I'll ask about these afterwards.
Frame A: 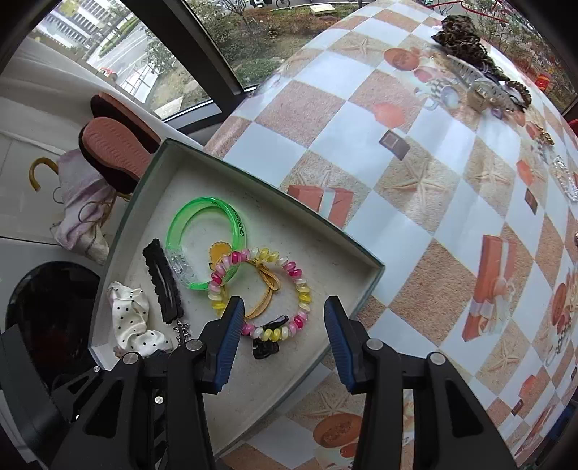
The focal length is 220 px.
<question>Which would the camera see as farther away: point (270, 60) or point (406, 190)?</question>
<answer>point (270, 60)</answer>
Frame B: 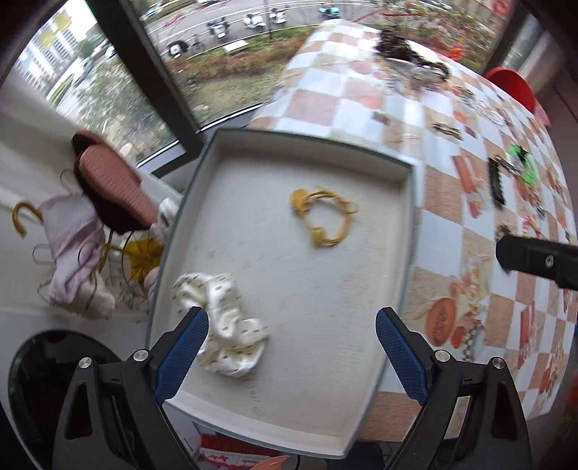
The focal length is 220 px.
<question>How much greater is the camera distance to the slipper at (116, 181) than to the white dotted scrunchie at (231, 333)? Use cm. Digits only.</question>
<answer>15.1</answer>
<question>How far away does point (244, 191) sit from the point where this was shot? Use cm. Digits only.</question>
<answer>22.4</answer>
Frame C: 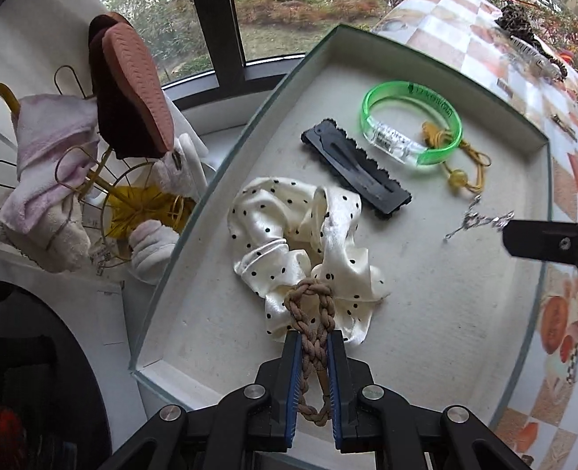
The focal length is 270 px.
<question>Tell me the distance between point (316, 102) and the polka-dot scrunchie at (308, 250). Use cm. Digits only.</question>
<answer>12.1</answer>
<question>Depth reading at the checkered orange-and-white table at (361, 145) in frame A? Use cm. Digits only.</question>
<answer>16.3</answer>
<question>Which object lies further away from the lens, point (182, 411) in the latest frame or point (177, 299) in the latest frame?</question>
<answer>point (177, 299) in the latest frame</answer>
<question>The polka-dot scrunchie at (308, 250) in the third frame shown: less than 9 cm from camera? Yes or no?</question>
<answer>No</answer>
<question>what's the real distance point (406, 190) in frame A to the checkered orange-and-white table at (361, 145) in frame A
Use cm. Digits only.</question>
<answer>5.3</answer>
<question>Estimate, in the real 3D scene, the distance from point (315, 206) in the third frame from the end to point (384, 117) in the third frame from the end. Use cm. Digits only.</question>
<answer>10.9</answer>
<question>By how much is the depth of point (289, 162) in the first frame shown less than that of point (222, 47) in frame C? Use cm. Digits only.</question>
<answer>38.3</answer>
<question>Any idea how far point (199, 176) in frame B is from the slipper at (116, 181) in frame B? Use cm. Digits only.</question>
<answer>25.2</answer>
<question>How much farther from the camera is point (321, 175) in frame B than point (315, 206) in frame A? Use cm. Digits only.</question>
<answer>5.4</answer>
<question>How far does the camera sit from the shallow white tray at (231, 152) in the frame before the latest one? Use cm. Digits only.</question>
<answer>23.1</answer>
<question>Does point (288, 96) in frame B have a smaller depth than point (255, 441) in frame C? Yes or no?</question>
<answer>No</answer>
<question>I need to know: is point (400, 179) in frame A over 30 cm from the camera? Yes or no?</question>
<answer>No</answer>
